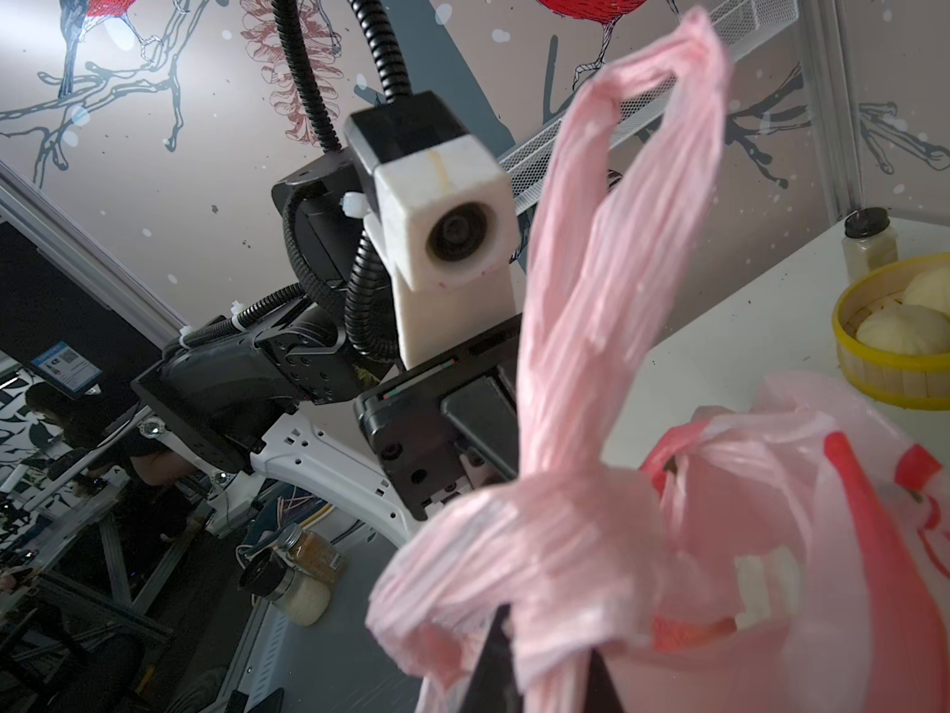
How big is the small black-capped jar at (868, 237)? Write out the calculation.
Real size ~ 7.1 cm
Edge pixels: (863, 208), (874, 268)
Size in the image = sqrt((874 - 863)**2 + (268 - 208)**2) = 61 px
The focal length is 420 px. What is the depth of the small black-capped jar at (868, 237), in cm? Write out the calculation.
Distance from the camera = focal length * real size / size in the image = 420 * 7.1 / 61 = 48.9 cm
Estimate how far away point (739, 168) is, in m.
0.698
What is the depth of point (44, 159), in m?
0.517
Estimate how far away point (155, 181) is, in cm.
54.9
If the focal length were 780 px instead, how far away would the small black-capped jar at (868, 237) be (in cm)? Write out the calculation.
Distance from the camera = focal length * real size / size in the image = 780 * 7.1 / 61 = 90.8 cm
